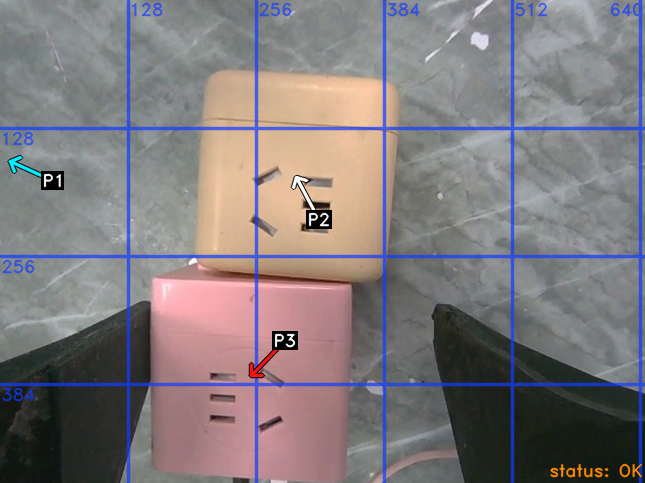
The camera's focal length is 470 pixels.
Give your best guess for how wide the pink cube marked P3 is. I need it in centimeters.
5.7
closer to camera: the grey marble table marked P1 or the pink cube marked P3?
pink cube
